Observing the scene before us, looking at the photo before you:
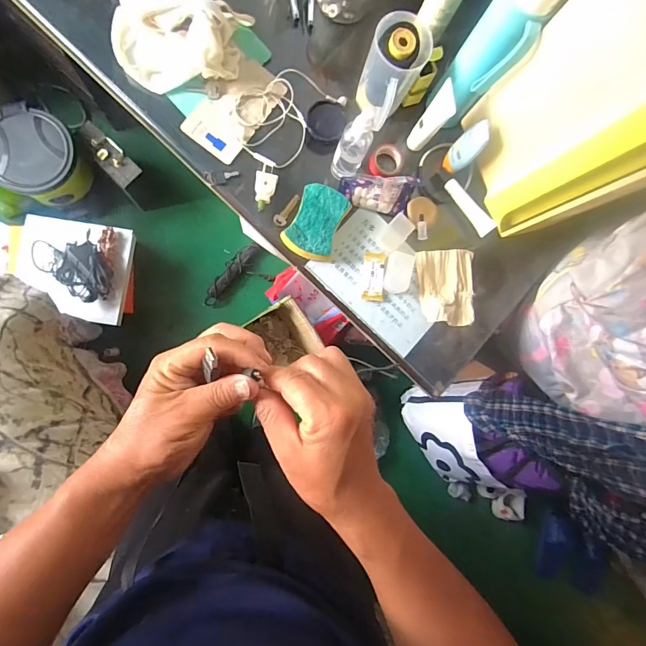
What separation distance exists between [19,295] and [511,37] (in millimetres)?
977

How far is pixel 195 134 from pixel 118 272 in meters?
0.70

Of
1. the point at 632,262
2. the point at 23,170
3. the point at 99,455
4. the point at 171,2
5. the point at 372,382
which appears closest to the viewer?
the point at 99,455

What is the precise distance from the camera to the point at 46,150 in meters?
1.05

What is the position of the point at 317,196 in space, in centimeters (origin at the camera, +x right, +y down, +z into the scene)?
(-0.8, -18.5, 56.0)

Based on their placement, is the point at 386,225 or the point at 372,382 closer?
the point at 386,225

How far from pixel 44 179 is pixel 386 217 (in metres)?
1.01

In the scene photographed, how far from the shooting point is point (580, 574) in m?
1.48

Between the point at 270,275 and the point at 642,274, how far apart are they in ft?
3.79

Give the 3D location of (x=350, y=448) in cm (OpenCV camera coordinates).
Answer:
(2.0, 9.0, 27.4)

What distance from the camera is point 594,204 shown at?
0.45m

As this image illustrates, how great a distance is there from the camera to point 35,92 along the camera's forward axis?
4.268 feet

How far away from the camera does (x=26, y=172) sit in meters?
1.04

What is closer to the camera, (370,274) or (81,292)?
(370,274)

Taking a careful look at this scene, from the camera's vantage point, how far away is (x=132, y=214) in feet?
4.25

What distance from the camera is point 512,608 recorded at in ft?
5.35

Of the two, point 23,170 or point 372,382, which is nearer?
point 23,170

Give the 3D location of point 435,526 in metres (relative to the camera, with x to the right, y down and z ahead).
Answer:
(0.508, 0.919, 1.721)

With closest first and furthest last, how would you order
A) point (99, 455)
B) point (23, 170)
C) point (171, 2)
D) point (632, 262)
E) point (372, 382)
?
point (99, 455)
point (632, 262)
point (171, 2)
point (23, 170)
point (372, 382)

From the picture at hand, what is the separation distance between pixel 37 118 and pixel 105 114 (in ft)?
0.90

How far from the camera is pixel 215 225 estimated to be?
52.59 inches

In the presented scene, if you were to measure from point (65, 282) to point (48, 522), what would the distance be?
3.298ft

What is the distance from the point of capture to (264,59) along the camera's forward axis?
1.959 feet
